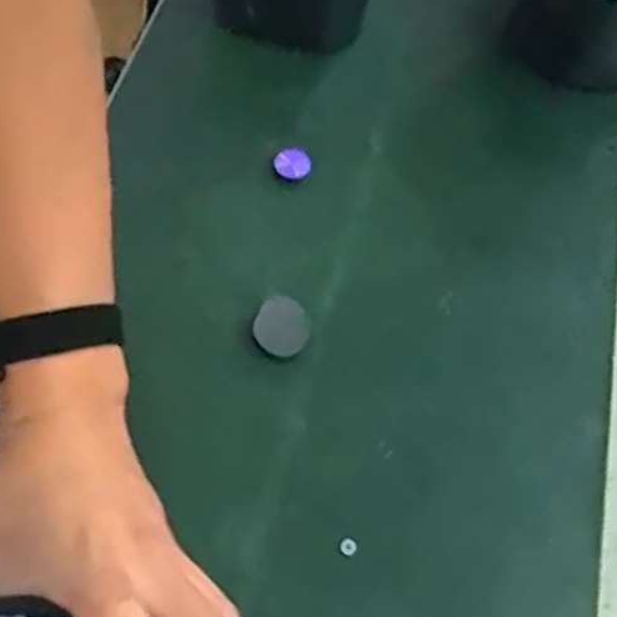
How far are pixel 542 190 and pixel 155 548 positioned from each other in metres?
0.382

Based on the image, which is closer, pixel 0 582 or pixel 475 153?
pixel 0 582

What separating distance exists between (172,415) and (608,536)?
27.4cm

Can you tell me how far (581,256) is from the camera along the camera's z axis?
0.512 metres

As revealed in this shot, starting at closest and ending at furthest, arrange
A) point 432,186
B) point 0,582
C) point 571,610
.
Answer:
point 0,582 < point 571,610 < point 432,186

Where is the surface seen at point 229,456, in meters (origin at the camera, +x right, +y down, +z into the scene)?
(-0.049, 0.091, 0.468)

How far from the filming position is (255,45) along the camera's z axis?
59.2 cm

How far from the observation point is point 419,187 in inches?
22.59

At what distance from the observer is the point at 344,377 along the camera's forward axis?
0.500 m

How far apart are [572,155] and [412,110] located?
0.413 feet

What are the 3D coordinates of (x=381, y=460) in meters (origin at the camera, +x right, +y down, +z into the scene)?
(0.045, 0.093, 0.464)

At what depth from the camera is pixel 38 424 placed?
32.9cm

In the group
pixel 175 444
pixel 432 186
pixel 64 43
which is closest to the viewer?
pixel 64 43

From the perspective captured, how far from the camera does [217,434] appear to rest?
19.01 inches

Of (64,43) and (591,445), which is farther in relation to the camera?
(591,445)

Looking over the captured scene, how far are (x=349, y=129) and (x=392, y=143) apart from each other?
3.6 centimetres

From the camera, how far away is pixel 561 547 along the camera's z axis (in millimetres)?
433

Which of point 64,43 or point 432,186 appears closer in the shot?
point 64,43

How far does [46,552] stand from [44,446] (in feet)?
0.153

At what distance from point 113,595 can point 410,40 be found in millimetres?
488

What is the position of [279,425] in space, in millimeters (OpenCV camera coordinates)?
(-19, 74, 480)

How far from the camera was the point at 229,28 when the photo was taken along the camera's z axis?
597mm

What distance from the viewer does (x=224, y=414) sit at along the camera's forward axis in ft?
1.611
